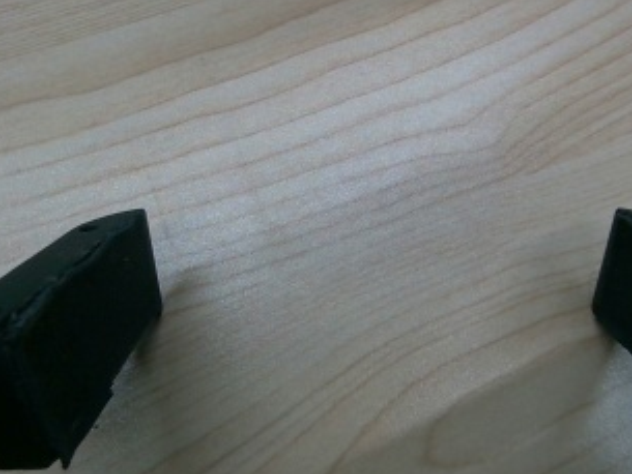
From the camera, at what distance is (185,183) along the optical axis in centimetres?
11.5

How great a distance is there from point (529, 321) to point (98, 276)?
87mm

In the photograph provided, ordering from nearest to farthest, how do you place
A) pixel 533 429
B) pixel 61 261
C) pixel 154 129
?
pixel 61 261, pixel 533 429, pixel 154 129

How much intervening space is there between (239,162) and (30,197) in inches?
2.04

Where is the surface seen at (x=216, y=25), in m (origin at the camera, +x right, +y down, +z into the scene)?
(-0.029, -0.062, 0.133)

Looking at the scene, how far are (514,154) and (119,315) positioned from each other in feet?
0.322

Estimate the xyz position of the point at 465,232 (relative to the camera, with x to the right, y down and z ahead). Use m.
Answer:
(0.036, -0.001, 0.106)

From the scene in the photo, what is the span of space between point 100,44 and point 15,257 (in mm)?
65

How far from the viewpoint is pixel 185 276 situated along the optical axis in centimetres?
10.6

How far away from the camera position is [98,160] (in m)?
0.118

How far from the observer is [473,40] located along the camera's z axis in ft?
0.419

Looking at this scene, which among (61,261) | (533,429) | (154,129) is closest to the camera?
(61,261)

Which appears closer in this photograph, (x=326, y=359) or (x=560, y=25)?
(x=326, y=359)

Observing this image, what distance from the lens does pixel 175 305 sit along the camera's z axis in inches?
4.09

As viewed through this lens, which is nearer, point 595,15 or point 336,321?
point 336,321

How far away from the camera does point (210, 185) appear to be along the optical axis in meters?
0.114

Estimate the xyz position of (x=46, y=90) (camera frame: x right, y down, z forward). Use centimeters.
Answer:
(-7.3, -4.0, 12.7)

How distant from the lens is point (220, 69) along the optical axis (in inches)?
5.01

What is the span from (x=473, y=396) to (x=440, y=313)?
19 millimetres

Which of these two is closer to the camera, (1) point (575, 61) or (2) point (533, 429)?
(2) point (533, 429)

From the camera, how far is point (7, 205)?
0.375 feet

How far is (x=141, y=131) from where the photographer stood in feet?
0.396
